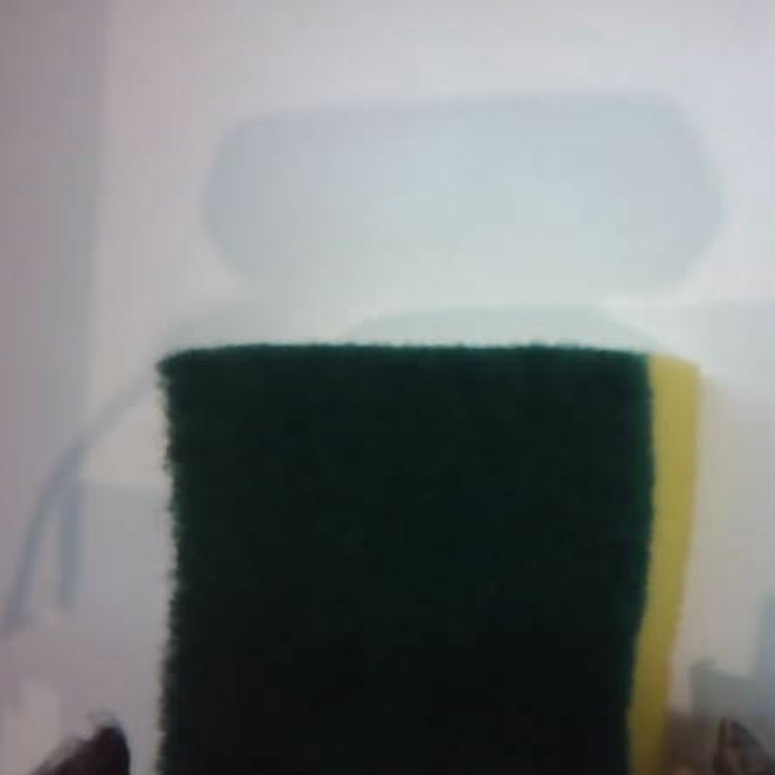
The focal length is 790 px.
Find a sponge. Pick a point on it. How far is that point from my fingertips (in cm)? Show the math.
Where the fingertips would meet: pixel (424, 728), depth ≈ 9.6 cm
Sponge: pixel (432, 539), depth ≈ 10.2 cm
Ahead = object depth − fingertip depth = 10.2 − 9.6 = 0.6 cm
Right of the fingertips ≈ 0.0 cm
Down from the fingertips ≈ -2.2 cm
Total distance = √(ahead² + right² + down²) = √(0.6² + 0.0² + (-2.2)²) = 2.3 cm
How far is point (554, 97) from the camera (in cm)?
12.7
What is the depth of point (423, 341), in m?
0.14
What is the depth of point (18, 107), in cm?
17.9
